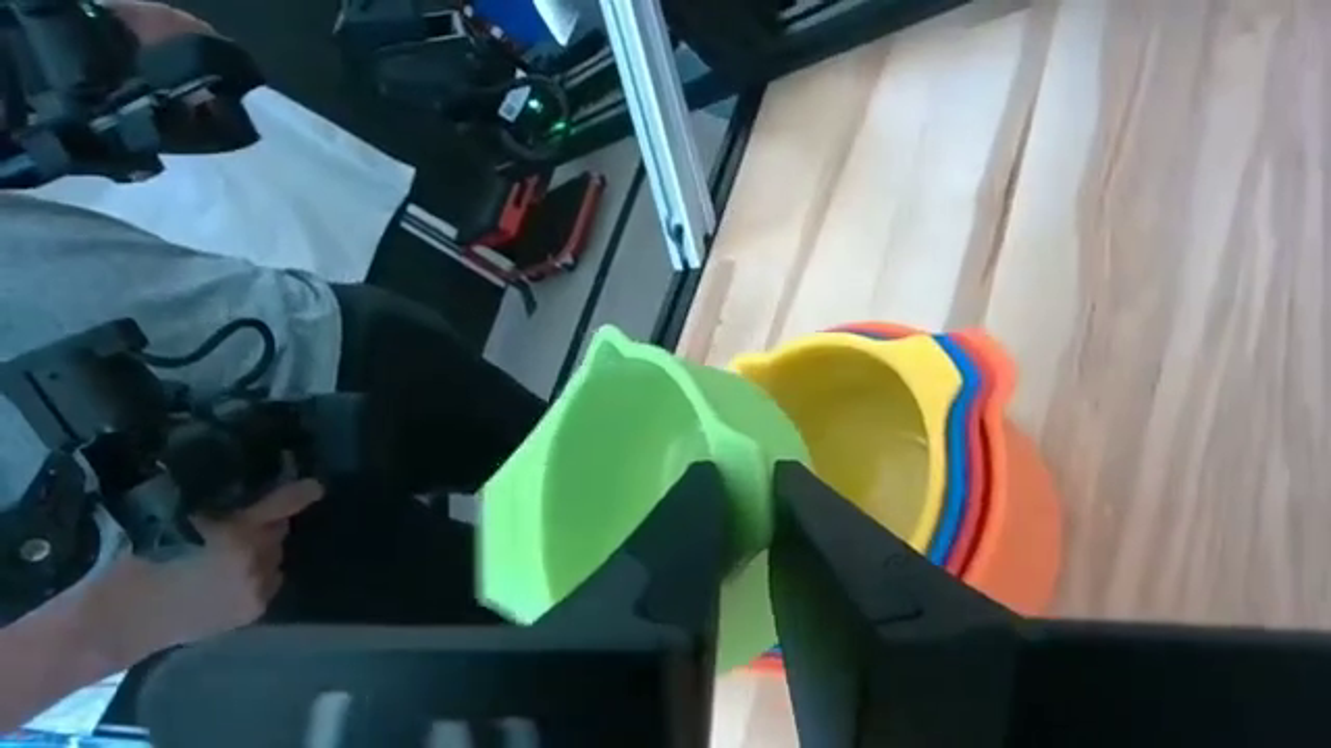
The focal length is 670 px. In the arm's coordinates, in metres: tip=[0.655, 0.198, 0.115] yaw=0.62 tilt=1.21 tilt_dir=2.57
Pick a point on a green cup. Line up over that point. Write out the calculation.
Green cup: at (654, 414)
Spot straight below the gripper: (996, 640)
Error right in the image ≈ -0.017 m
Error up in the image ≈ 0.022 m
Image right, in the arm's axes = (cos(yaw), sin(yaw)) = (cos(0.62), sin(0.62)) = (0.814, 0.581)
Image up, in the arm's axes = (-sin(yaw), cos(yaw)) = (-0.581, 0.814)
Move = error right * image right + error up * image up = -0.017 * (0.814, 0.581) + 0.022 * (-0.581, 0.814) = (-0.027, 0.008) m
Target = tip + move = (0.655, 0.198) + (-0.027, 0.008) = (0.628, 0.206) m
Distance to move = sqrt((-0.027)^2 + 0.008^2) = 0.028 m
Lined up before moving (within 0.02 m)? 0.028 >= 0.02, so no
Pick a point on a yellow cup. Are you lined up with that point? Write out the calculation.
Yellow cup: at (866, 391)
Spot straight below the gripper: (996, 640)
Error right in the image ≈ 0.004 m
Error up in the image ≈ 0.045 m
Image right, in the arm's axes = (cos(yaw), sin(yaw)) = (cos(0.62), sin(0.62)) = (0.814, 0.581)
Image up, in the arm's axes = (-sin(yaw), cos(yaw)) = (-0.581, 0.814)
Move = error right * image right + error up * image up = 0.004 * (0.814, 0.581) + 0.045 * (-0.581, 0.814) = (-0.023, 0.039) m
Target = tip + move = (0.655, 0.198) + (-0.023, 0.039) = (0.632, 0.237) m
Distance to move = sqrt((-0.023)^2 + 0.039^2) = 0.045 m
Lined up (within 0.02 m)? 0.045 >= 0.02, so no
